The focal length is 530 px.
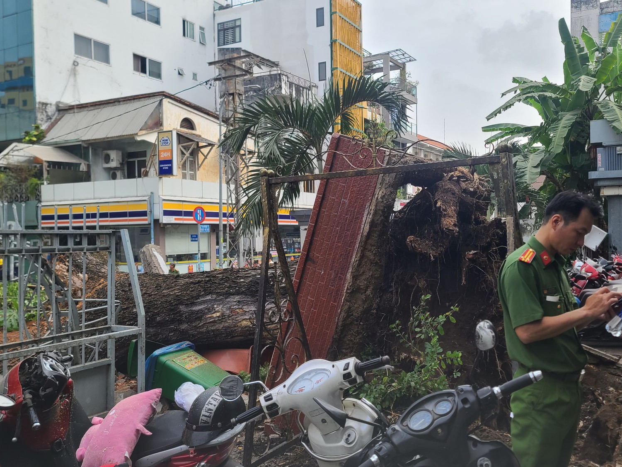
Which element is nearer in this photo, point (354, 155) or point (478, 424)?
point (478, 424)

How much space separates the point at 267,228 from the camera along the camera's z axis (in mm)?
3977

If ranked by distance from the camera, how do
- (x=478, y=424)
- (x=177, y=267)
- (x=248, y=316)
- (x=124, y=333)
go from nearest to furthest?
(x=478, y=424)
(x=124, y=333)
(x=248, y=316)
(x=177, y=267)

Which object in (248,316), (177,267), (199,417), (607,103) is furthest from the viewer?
(177,267)

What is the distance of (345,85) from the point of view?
24.0 feet

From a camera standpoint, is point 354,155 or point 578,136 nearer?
point 354,155

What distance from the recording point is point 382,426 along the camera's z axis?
2.32 metres

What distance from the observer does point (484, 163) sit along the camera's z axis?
128 inches

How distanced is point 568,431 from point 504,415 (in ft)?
6.85

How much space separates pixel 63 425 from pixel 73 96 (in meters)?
27.2

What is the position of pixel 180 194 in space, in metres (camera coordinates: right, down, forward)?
(-5.21, -1.57, 21.64)

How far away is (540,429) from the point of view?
2.24 m

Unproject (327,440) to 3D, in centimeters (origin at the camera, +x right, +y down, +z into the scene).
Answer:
(8, 101, 259)

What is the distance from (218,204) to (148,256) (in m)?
10.4

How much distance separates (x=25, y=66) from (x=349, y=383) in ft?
90.8

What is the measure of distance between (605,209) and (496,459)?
36.4ft

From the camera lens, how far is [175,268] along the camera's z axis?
58.3 ft

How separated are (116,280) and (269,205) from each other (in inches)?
184

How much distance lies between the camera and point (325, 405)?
2.18 metres

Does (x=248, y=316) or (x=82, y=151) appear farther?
(x=82, y=151)

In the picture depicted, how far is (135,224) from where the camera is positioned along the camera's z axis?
2134cm

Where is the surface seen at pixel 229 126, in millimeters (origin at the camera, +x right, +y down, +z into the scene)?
(-2418, -3179, 16036)

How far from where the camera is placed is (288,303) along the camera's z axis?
14.3 ft
